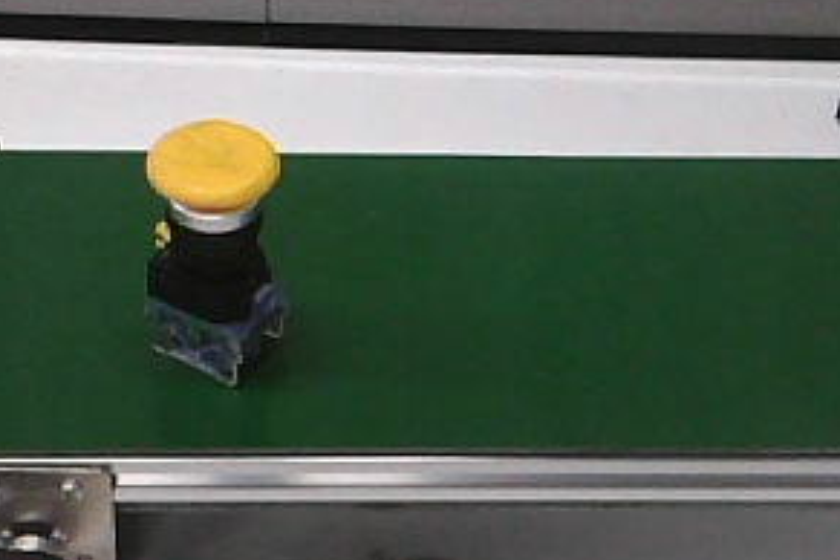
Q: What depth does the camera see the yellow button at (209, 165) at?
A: about 16.1 in
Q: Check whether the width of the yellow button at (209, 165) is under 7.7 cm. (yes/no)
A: yes
